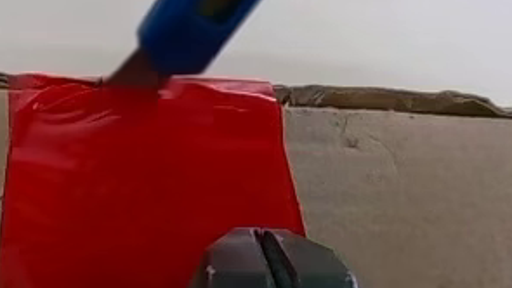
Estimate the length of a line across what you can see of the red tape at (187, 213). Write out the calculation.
Physical size ≈ 4.6 cm
Edge pixels: (4, 209), (301, 217)
Size in pixels = √((301 − 4)² + (217 − 209)²) = 297 px
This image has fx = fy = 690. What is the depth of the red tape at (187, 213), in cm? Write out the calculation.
Depth = focal length × physical size / size in pixels = 690 × 4.6 / 297 = 10.7 cm
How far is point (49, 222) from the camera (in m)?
0.102
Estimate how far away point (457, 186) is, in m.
0.121
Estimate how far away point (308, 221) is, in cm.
11.0
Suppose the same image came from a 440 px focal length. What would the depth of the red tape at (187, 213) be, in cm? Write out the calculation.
Depth = focal length × physical size / size in pixels = 440 × 4.6 / 297 = 6.8 cm
